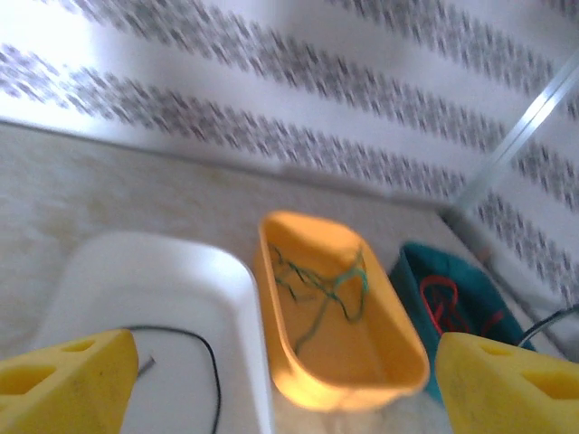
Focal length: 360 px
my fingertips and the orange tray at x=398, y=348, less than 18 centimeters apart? No.
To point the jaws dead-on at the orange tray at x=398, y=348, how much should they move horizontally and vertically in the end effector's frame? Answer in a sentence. The sideways and vertical offset from the gripper's axis to the orange tray at x=398, y=348 is 12.5 centimeters right and 22.8 centimeters down.
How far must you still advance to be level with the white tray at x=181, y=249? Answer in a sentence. The approach-axis offset between the TCP and the white tray at x=181, y=249 is 24.1 centimeters.
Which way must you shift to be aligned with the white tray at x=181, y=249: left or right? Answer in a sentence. In this image, the white tray at x=181, y=249 sits on the gripper's left.
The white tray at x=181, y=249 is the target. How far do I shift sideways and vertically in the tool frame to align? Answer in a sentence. To line the gripper up with the white tray at x=181, y=249 in its own frame, it should move 10.6 centimeters left and 11.3 centimeters down.
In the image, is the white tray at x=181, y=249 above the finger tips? Yes.
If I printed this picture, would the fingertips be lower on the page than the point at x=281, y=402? No.
